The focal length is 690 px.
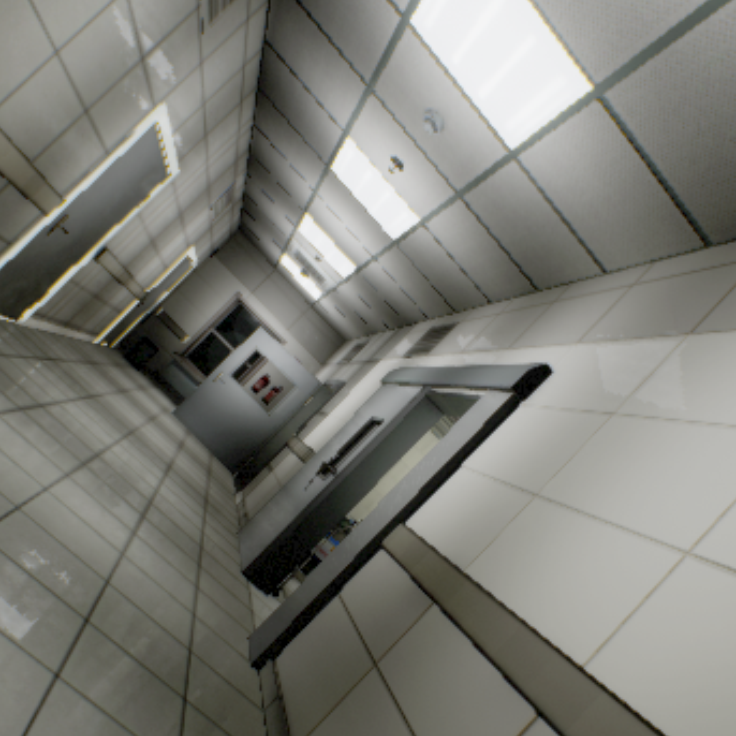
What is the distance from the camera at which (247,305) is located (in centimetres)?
1403

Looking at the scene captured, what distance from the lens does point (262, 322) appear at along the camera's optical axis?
14172 mm

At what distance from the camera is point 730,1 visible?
8.86 ft

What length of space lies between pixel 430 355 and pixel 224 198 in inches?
191

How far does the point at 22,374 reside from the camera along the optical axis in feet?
17.1

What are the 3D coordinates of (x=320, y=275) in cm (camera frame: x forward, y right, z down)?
(1110, -73, -136)

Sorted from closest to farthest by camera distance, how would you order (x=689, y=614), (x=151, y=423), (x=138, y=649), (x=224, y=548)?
(x=689, y=614)
(x=138, y=649)
(x=224, y=548)
(x=151, y=423)

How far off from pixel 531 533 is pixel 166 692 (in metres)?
1.57

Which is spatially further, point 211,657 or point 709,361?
point 211,657

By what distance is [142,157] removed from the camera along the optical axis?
6.08m

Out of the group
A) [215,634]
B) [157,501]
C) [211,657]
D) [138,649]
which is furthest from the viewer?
[157,501]

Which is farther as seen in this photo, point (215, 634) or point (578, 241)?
point (578, 241)

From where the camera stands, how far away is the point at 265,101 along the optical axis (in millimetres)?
7351

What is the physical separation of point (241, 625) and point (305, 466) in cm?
275

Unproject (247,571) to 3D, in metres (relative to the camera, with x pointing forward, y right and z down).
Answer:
(5.37, -0.96, 1.67)

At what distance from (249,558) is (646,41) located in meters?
4.38

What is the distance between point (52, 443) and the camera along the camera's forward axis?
14.0ft

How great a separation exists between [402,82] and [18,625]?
4141 millimetres

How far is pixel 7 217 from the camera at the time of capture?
16.0 feet

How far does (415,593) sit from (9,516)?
1.76 meters

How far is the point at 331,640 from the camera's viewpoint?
328 centimetres

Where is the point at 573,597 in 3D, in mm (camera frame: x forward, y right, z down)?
(2162, 680, 762)

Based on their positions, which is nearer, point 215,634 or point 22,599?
point 22,599
